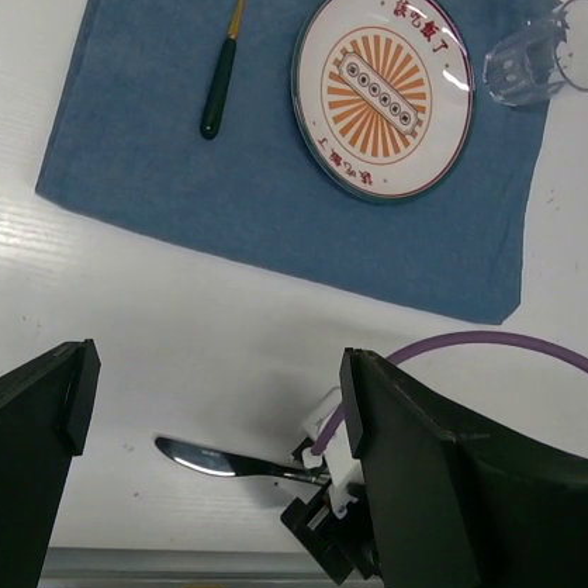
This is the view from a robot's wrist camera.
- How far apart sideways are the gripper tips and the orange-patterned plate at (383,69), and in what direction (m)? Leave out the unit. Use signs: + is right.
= 0.137
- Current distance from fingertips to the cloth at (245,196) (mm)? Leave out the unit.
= 331
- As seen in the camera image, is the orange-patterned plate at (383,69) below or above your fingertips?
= above
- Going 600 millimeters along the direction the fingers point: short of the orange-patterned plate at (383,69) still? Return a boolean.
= false
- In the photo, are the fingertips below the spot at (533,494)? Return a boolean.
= false
